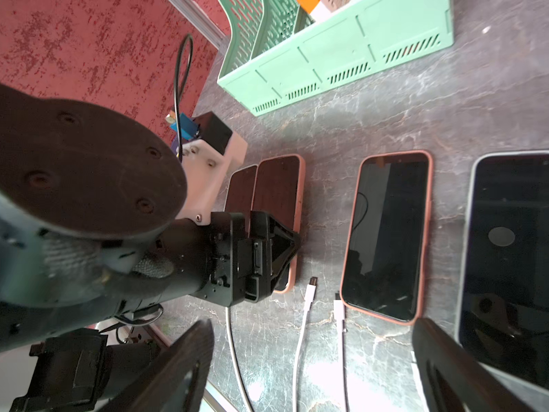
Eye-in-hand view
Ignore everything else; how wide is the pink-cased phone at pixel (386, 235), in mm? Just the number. 74
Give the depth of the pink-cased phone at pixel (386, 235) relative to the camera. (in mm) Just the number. 224
